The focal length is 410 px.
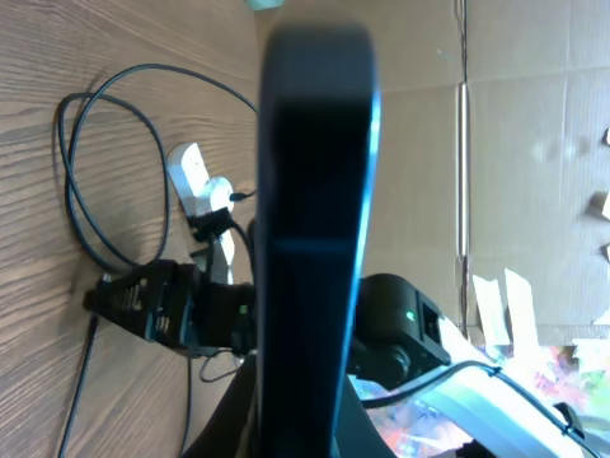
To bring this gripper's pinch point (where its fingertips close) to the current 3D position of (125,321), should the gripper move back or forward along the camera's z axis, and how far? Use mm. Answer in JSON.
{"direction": "forward", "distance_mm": 241}

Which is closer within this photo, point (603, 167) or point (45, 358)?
point (45, 358)

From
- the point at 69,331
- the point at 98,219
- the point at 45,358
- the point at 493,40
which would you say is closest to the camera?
the point at 45,358

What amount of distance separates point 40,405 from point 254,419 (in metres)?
0.341

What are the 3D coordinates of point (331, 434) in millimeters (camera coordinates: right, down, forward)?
(4, 31, 63)

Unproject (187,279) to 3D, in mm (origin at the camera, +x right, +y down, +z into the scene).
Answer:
(-97, 41, 333)

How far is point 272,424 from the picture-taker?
0.062m

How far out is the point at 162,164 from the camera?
20.17 inches

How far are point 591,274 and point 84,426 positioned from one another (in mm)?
1036

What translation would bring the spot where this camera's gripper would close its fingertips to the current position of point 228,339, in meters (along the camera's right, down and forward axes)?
(-0.056, 0.057, 0.242)

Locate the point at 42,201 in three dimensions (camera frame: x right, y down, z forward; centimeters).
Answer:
(-21.7, -2.3, 32.4)

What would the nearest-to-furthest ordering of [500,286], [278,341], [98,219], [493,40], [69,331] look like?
[278,341] → [69,331] → [98,219] → [493,40] → [500,286]

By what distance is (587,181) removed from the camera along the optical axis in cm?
92.4

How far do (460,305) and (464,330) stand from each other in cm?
6.4

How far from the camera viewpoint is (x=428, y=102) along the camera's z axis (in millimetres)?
936

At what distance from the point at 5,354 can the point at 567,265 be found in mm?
1057

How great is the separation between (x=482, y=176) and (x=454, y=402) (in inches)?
27.88

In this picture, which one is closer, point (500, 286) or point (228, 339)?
point (228, 339)

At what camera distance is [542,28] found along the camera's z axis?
87.8 cm

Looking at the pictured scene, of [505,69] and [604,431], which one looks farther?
[604,431]

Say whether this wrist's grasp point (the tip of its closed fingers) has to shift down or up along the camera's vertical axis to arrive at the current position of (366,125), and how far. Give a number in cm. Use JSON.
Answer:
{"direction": "up", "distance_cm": 4.4}

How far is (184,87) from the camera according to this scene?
0.581 m

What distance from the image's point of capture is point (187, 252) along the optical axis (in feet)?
1.862

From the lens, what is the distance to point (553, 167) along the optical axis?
0.929 meters

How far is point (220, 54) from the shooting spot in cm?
71.7

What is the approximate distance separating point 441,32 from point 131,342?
863 mm

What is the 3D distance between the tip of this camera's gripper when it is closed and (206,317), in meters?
0.260
